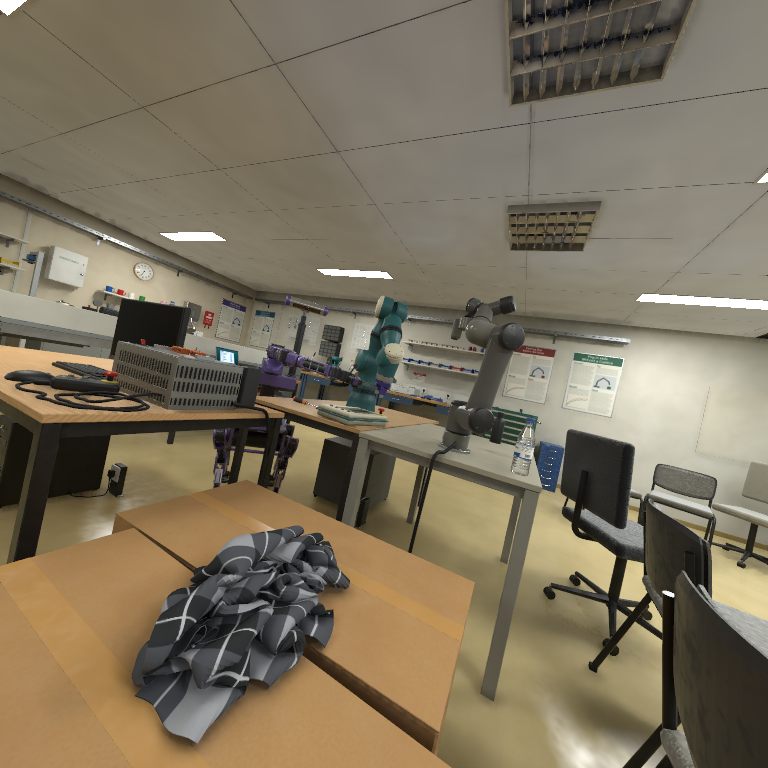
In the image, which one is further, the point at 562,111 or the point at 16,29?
the point at 16,29

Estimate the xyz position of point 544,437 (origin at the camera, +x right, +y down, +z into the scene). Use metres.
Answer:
(2.436, 0.812, 4.653)

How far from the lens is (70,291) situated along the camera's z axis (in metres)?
4.538

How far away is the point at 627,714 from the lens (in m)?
1.103

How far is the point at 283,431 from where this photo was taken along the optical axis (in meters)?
1.941

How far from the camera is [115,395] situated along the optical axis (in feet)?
3.350

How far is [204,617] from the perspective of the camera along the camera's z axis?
1.725ft

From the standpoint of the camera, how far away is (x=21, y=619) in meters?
0.479

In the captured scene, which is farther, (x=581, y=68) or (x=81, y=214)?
(x=81, y=214)

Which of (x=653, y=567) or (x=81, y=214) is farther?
(x=81, y=214)

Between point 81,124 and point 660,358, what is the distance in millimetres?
6659

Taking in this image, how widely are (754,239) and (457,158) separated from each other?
7.082ft

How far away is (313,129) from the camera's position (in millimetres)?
2006

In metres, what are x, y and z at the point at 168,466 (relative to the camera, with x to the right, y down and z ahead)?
(-1.655, 0.634, 2.355)

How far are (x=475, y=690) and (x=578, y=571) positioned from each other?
1456 millimetres

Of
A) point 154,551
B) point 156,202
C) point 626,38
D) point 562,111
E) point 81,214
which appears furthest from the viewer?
point 81,214

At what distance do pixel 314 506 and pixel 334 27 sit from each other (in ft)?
8.670

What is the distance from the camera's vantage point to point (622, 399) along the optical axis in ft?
14.103

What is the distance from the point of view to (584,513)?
69.35 inches

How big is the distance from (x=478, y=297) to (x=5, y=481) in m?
4.760

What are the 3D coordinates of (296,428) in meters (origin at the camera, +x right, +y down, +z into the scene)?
(-1.350, 0.687, 4.731)

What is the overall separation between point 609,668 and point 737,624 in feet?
1.873

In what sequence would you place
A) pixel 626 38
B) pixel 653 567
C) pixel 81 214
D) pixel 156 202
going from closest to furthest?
pixel 653 567
pixel 626 38
pixel 156 202
pixel 81 214
